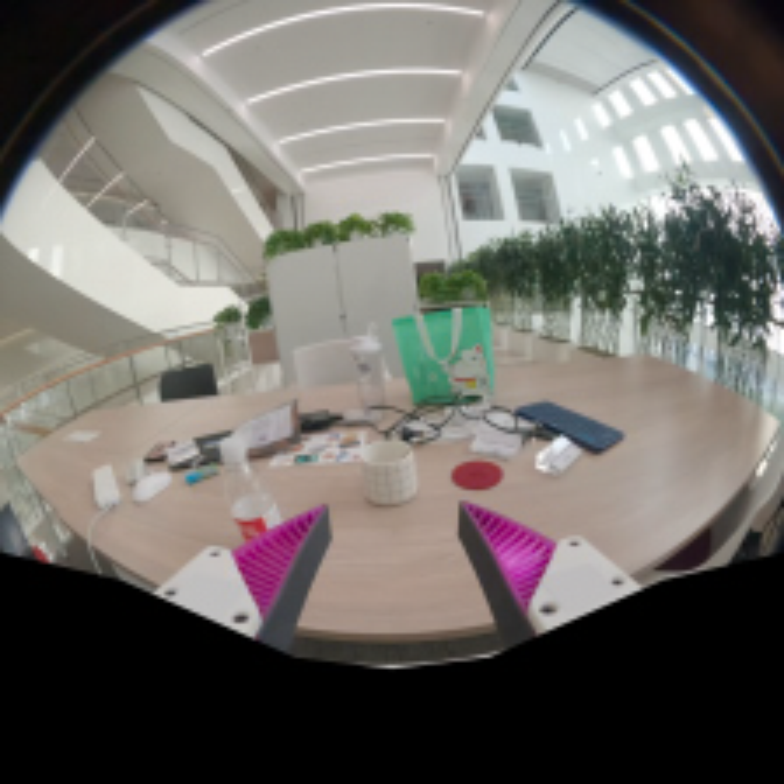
The real width of the green bag at column 442, row 351 is roughly 239 mm.
The distance between the lens and the green bag at column 442, row 351 is 802 mm.
Of the white cap at column 232, row 449 and the white cup at column 386, row 467, the more remote from the camera is the white cup.
